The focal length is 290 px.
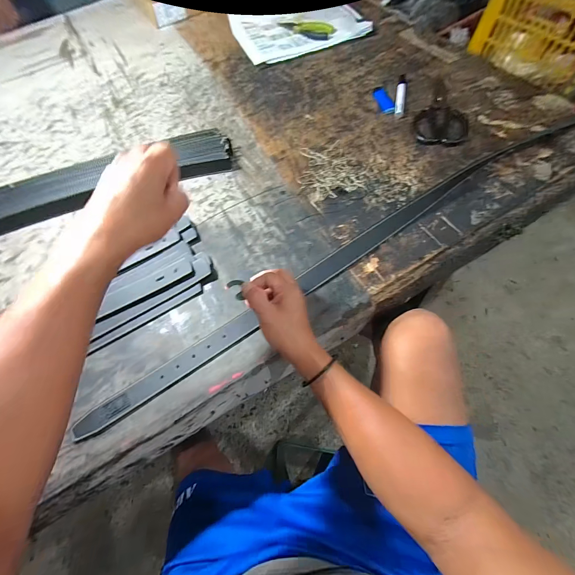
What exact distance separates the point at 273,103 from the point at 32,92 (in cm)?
60.6

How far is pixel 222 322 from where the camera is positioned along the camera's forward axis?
43.6 centimetres

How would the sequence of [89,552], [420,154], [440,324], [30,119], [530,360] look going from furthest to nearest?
[530,360] → [89,552] → [30,119] → [420,154] → [440,324]

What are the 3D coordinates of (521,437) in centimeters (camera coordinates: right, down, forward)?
(80.9, 51.7, 100.2)

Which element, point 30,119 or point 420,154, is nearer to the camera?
point 420,154

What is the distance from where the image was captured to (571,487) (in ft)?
3.051

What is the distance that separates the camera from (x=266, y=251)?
1.588 ft

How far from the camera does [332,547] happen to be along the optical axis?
37.0 cm

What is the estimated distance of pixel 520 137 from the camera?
543mm

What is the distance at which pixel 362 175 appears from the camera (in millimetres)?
543

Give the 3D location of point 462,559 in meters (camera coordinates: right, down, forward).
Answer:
(0.147, 0.228, 0.243)

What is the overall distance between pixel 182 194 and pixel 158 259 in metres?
0.214

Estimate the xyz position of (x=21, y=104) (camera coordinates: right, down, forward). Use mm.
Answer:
(-640, -440, 698)

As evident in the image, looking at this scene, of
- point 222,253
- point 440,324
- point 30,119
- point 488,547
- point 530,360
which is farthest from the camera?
point 530,360

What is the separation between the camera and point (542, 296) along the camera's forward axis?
1.171 meters

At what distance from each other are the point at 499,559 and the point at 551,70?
3.189 ft

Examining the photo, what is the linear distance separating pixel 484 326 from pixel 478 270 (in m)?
0.231

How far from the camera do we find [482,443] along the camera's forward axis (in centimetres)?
100.6

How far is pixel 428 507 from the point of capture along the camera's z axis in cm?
26.7

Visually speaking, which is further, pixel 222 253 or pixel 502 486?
pixel 502 486

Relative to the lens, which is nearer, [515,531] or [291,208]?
[515,531]

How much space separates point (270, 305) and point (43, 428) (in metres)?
0.231

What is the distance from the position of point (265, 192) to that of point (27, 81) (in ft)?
2.412
